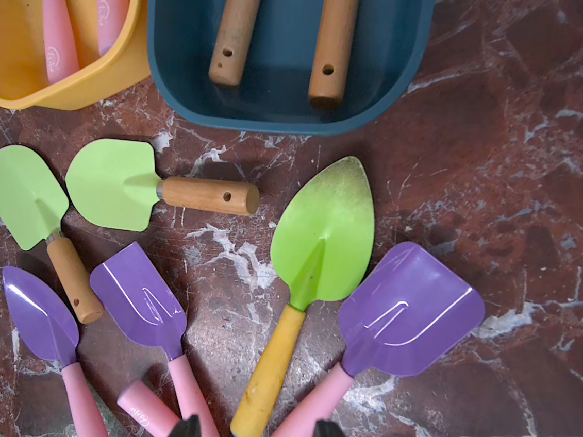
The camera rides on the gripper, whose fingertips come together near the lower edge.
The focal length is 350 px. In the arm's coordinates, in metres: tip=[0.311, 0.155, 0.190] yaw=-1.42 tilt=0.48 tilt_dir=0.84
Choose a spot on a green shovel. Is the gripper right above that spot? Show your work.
Green shovel: pixel (325, 231)
Where the gripper would land: (331, 285)
Error right in the picture ~ -0.005 m
Error up in the picture ~ 0.038 m
Picture right, in the arm's axes = (cos(yaw), sin(yaw)) = (cos(-1.42), sin(-1.42)) = (0.150, -0.989)
Picture up, in the arm's axes = (-sin(yaw), cos(yaw)) = (0.989, 0.150)
Move = error right * picture right + error up * picture up = -0.005 * (0.150, -0.989) + 0.038 * (0.989, 0.150) = (0.037, 0.011) m
Target = tip + move = (0.311, 0.155) + (0.037, 0.011) = (0.348, 0.166) m
Length of the move = sqrt(0.037**2 + 0.011**2) = 0.039 m
Lined up (within 0.02 m)? 0.039 >= 0.02, so no
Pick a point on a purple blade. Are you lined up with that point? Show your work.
Purple blade: pixel (415, 308)
Where the gripper would land: (331, 285)
Error right in the picture ~ 0.057 m
Error up in the picture ~ -0.009 m
Picture right, in the arm's axes = (cos(yaw), sin(yaw)) = (cos(-1.42), sin(-1.42)) = (0.150, -0.989)
Picture up, in the arm's axes = (-sin(yaw), cos(yaw)) = (0.989, 0.150)
Move = error right * picture right + error up * picture up = 0.057 * (0.150, -0.989) + (-0.009) * (0.989, 0.150) = (0.000, -0.058) m
Target = tip + move = (0.311, 0.155) + (0.000, -0.058) = (0.311, 0.097) m
Length of the move = sqrt(0.000**2 + (-0.058)**2) = 0.058 m
Lined up (within 0.02 m)? 0.058 >= 0.02, so no
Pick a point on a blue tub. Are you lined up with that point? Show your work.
Blue tub: pixel (267, 104)
Where the gripper would land: (331, 285)
Error right in the picture ~ -0.051 m
Error up in the picture ~ 0.127 m
Picture right, in the arm's axes = (cos(yaw), sin(yaw)) = (cos(-1.42), sin(-1.42)) = (0.150, -0.989)
Picture up, in the arm's axes = (-sin(yaw), cos(yaw)) = (0.989, 0.150)
Move = error right * picture right + error up * picture up = -0.051 * (0.150, -0.989) + 0.127 * (0.989, 0.150) = (0.118, 0.069) m
Target = tip + move = (0.311, 0.155) + (0.118, 0.069) = (0.429, 0.224) m
Length of the move = sqrt(0.118**2 + 0.069**2) = 0.137 m
Lined up (within 0.02 m)? 0.137 >= 0.02, so no
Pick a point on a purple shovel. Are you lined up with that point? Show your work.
Purple shovel: pixel (47, 328)
Where the gripper would land: (331, 285)
Error right in the picture ~ -0.283 m
Error up in the picture ~ -0.062 m
Picture right, in the arm's axes = (cos(yaw), sin(yaw)) = (cos(-1.42), sin(-1.42)) = (0.150, -0.989)
Picture up, in the arm's axes = (-sin(yaw), cos(yaw)) = (0.989, 0.150)
Move = error right * picture right + error up * picture up = -0.283 * (0.150, -0.989) + (-0.062) * (0.989, 0.150) = (-0.104, 0.271) m
Target = tip + move = (0.311, 0.155) + (-0.104, 0.271) = (0.207, 0.426) m
Length of the move = sqrt((-0.104)**2 + 0.271**2) = 0.290 m
Lined up (within 0.02 m)? 0.290 >= 0.02, so no
